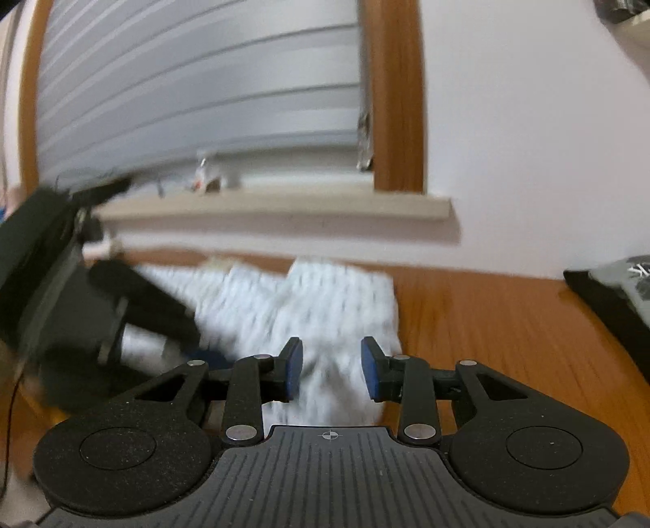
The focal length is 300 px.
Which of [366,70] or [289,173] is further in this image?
[289,173]

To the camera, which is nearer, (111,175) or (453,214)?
(453,214)

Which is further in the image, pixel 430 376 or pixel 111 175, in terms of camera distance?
pixel 111 175

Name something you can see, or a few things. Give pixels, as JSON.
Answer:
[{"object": "window sill", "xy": [284, 209]}]

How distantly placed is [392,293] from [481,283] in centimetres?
16.9

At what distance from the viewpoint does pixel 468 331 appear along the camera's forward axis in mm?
335

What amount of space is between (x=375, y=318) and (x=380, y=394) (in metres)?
0.224

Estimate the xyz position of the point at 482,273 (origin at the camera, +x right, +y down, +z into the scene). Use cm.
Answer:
(25.3, 0.0, 47.2)

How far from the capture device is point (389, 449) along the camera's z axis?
0.053 metres

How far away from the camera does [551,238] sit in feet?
1.279

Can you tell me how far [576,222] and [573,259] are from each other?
62 mm

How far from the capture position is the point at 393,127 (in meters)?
0.396

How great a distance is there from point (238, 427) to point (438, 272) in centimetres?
46.6

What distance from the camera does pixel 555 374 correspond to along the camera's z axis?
9.68 inches

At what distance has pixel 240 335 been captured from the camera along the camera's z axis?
0.961 feet

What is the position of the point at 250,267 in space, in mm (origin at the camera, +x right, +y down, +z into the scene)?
(-141, -11, 518)

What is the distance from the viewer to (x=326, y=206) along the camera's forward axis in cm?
45.3

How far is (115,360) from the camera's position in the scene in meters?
0.161
